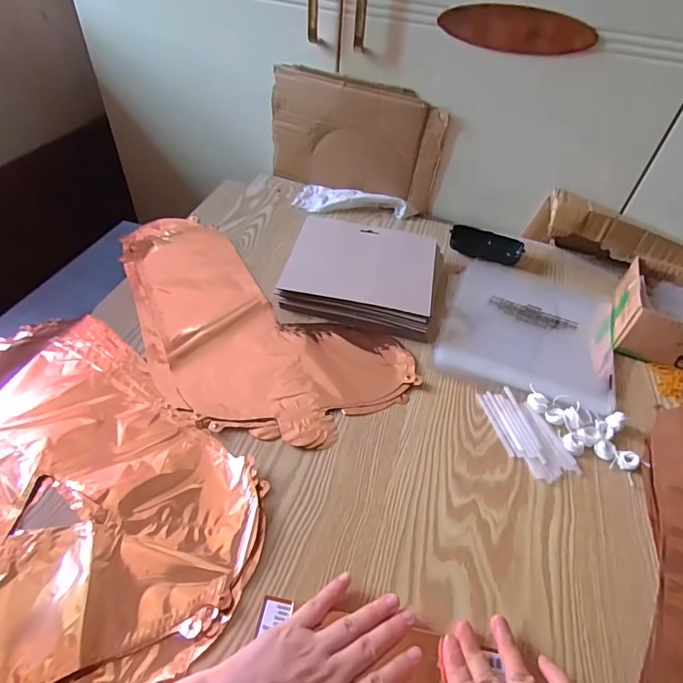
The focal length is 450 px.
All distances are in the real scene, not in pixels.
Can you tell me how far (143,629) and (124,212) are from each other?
43.25 inches

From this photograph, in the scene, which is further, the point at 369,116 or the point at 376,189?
the point at 376,189

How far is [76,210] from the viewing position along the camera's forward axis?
105.5 cm

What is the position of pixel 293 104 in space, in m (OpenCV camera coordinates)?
(-0.079, -0.389, 0.741)

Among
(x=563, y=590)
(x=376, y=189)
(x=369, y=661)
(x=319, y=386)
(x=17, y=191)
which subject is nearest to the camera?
(x=369, y=661)

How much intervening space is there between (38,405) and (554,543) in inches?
20.77

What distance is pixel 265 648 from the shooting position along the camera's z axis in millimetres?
315

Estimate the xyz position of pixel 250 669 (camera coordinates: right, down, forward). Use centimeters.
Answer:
(-6.0, 21.6, 29.9)

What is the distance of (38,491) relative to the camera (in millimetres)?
407

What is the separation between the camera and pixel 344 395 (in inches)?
19.75

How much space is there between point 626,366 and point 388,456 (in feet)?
1.155

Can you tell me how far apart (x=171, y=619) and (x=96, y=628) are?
0.054m

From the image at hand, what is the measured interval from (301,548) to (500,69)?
25.50 inches

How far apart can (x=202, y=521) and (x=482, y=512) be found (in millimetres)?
254

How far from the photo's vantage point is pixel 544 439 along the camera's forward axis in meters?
0.478

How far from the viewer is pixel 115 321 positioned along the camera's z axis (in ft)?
1.855

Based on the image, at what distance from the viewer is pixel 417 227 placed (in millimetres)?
761

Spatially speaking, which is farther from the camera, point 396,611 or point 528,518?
point 528,518

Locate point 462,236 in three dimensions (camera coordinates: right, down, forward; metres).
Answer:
(0.189, -0.163, 0.705)

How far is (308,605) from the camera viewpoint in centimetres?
34.6

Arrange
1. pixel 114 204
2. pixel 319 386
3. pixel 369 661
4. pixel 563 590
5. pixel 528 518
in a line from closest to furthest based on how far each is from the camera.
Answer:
pixel 369 661 → pixel 563 590 → pixel 528 518 → pixel 319 386 → pixel 114 204

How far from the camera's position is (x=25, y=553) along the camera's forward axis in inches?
14.50

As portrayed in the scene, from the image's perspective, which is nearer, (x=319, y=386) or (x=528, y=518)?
(x=528, y=518)
